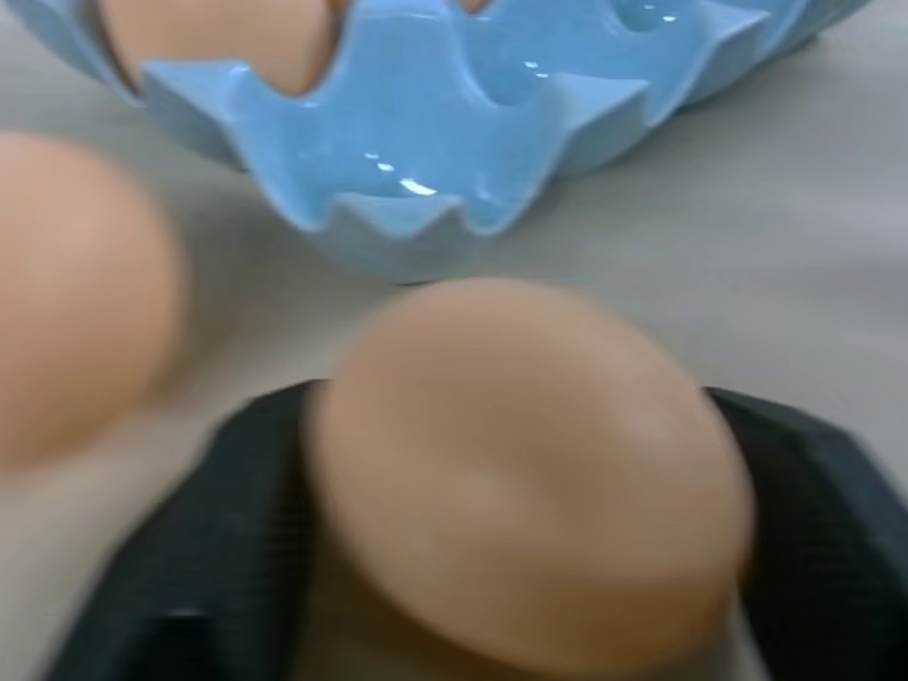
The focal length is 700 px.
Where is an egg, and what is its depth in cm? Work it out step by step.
Position in the image: (528, 475)
Edge pixels: (361, 335), (713, 632)
Apparent size = √((713 − 361)² + (632 − 335)²) = 461 px
True size ≈ 4.7 cm
Depth = focal length × true size ÷ apparent size = 700 × 4.7 ÷ 461 = 7.1 cm
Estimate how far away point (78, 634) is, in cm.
6.2
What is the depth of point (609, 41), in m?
0.140
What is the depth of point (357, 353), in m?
0.076
